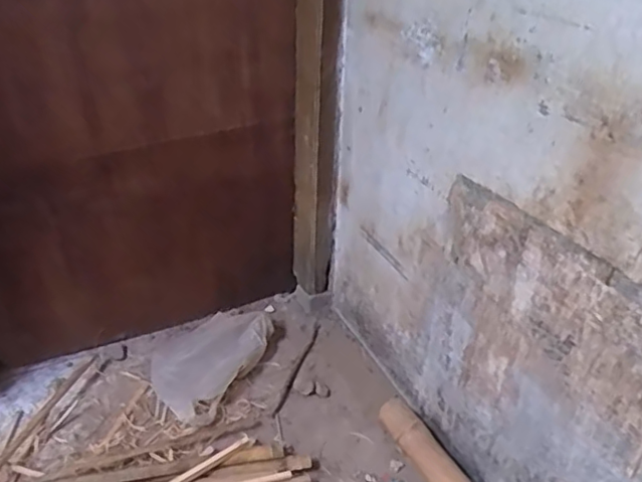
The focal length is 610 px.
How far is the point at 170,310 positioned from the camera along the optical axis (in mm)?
1607

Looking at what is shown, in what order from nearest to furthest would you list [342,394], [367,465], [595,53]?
[595,53] → [367,465] → [342,394]

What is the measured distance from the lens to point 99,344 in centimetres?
153.8

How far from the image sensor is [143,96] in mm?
1342

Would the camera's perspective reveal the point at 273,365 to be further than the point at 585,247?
Yes

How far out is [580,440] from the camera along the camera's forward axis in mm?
924

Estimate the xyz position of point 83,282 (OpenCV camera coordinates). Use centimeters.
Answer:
(-59.6, 10.3, 148.0)

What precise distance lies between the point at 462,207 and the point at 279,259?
2.341 ft

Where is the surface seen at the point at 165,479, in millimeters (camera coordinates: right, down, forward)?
(-302, 461, 1151)

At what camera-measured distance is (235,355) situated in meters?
1.42

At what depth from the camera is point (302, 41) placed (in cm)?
131.7

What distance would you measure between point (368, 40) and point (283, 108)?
0.32 metres

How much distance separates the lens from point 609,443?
2.874 feet

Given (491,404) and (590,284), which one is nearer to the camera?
(590,284)

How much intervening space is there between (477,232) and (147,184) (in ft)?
2.49

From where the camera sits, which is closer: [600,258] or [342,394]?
[600,258]

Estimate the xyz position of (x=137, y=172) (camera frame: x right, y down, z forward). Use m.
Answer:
(-0.417, -0.155, 1.345)

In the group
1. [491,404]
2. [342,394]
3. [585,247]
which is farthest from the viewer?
[342,394]

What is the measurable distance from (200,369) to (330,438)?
1.111ft

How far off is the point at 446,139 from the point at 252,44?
53.6 cm

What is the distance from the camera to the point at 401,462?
1249 millimetres

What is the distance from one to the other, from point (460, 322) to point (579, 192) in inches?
15.39

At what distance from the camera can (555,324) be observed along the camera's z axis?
0.91m
